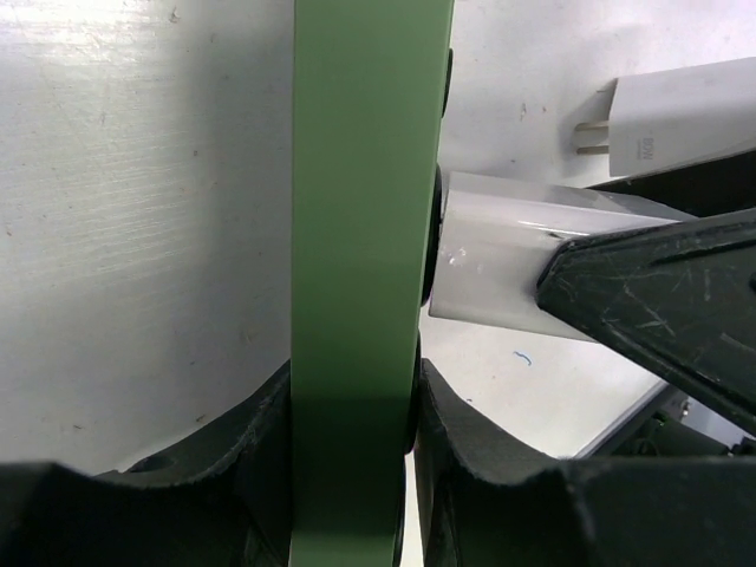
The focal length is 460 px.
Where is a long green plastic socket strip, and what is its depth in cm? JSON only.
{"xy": [369, 56], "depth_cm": 8.3}
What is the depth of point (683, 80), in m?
0.201
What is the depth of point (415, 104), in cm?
8.6
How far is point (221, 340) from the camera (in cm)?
14.1
